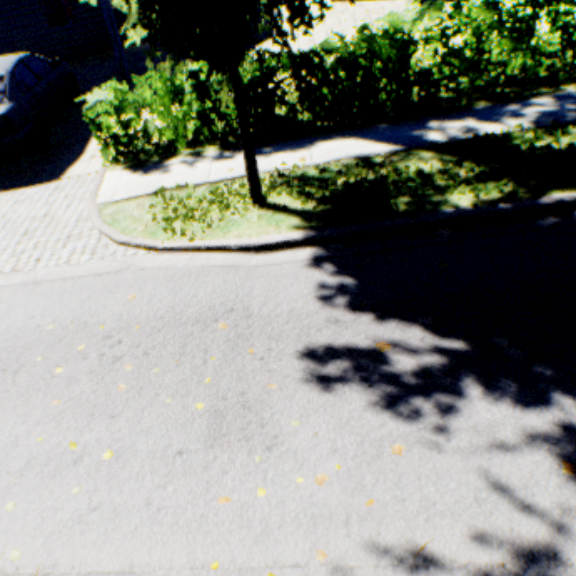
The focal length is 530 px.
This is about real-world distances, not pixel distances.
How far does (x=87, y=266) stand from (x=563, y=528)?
21.0 ft

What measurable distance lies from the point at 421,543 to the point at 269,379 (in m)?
2.12

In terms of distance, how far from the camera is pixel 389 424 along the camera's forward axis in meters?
4.62

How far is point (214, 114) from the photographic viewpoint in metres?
10.0

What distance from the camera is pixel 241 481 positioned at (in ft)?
14.0

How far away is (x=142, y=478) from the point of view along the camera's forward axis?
439 cm

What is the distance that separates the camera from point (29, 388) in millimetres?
5525

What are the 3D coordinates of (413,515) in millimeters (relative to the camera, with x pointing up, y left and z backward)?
(-1698, -924, -3887)

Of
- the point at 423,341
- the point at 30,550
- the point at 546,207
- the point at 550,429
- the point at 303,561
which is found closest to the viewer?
the point at 303,561

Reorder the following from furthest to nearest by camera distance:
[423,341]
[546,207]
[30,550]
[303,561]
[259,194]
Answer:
[259,194], [546,207], [423,341], [30,550], [303,561]

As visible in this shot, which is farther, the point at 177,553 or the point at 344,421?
the point at 344,421

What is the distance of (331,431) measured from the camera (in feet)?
15.2

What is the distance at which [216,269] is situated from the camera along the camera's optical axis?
22.9 ft

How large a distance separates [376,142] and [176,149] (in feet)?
12.1

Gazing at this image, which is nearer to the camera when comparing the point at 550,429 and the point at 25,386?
the point at 550,429

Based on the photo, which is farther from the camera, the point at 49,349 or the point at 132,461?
the point at 49,349

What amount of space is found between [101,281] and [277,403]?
3469mm

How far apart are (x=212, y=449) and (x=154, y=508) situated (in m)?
0.73

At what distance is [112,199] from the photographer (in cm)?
899

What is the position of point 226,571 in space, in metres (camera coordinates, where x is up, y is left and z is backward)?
(-2.09, 0.45, -3.62)

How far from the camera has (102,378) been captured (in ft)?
18.1

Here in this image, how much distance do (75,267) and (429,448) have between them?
18.0 ft

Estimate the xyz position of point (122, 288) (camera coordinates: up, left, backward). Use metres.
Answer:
(-0.02, 2.19, -6.92)
